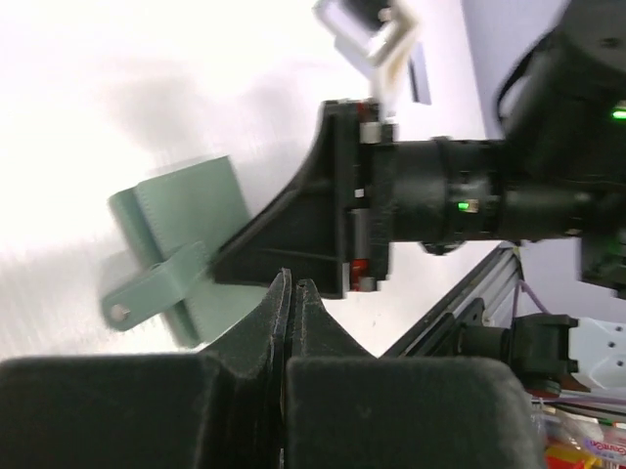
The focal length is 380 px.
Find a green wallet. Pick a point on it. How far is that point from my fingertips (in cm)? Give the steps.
Where the fingertips would meet: at (299, 287), depth ≈ 14.9 cm
Green wallet: at (179, 215), depth ≈ 23.1 cm
Ahead = object depth - fingertip depth = 23.1 - 14.9 = 8.2 cm
Right of the fingertips ≈ -7.6 cm
Down from the fingertips ≈ -3.3 cm
Straight-line distance = √(ahead² + right² + down²) = √(8.2² + (-7.6)² + (-3.3)²) = 11.7 cm
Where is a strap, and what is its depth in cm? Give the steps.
Location: (166, 283)
Opposite edges: (107, 322), (206, 258)
Span in pixels = √((206 - 107)² + (322 - 258)²) = 118 px
True span ≈ 6.5 cm
Depth = focal length × true span / span in pixels = 380 × 6.5 / 118 = 20.9 cm
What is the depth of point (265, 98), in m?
0.303
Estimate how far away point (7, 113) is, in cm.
18.3
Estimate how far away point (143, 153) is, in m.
0.229
